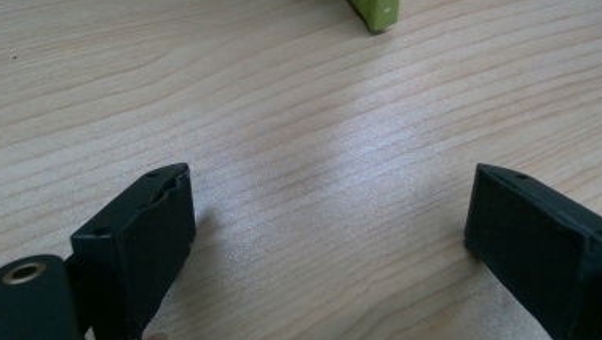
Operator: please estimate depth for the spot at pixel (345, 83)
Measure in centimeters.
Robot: 12.7
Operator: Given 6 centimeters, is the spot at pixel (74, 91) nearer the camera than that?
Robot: No
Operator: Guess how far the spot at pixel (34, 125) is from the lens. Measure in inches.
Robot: 4.7
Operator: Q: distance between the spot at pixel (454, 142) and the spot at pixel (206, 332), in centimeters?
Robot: 9.5
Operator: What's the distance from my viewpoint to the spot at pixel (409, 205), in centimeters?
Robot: 10.6
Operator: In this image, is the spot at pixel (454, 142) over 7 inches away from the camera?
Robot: No
